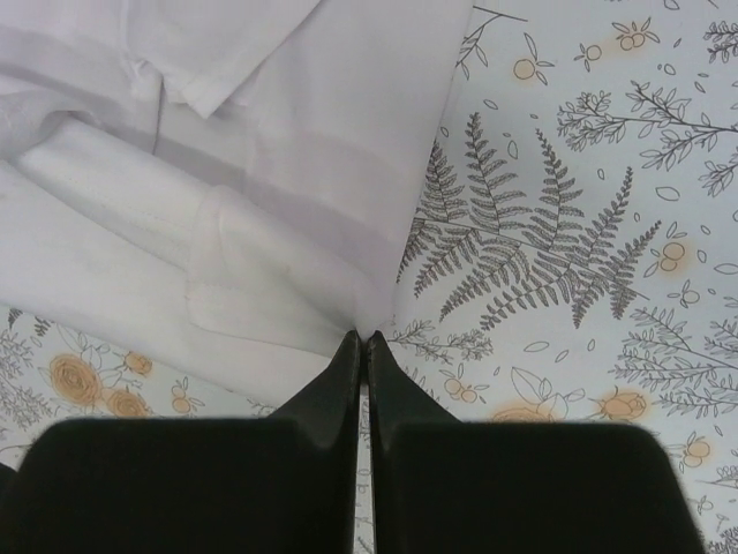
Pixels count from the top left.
What is the distance between the camera and pixel (394, 411)?
1) 83 millimetres
2) 45 millimetres
=> 1)
Is pixel (617, 287) set back farther from the camera than pixel (639, 72)?
1) Yes
2) No
=> 1)
Compared with pixel (603, 396), is pixel (423, 407) closer to the camera?
1) No
2) Yes
=> 2)
What's the depth of pixel (245, 382) in this frame?
1) 235 millimetres
2) 447 millimetres
=> 1)
Distance of pixel (220, 162) from the lens?
1) 224 millimetres
2) 371 millimetres
=> 1)
